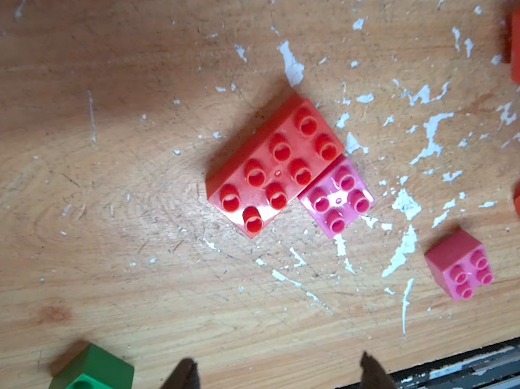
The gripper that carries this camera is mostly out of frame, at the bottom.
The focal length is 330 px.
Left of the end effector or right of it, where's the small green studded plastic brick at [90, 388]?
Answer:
Left
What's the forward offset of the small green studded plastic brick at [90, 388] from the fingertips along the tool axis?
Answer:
~4.6cm
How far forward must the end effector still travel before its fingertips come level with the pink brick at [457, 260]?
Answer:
~10.4cm
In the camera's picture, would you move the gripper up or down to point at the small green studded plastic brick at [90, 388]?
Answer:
Down
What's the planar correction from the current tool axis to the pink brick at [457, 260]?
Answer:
Right 11.7cm, down 4.4cm
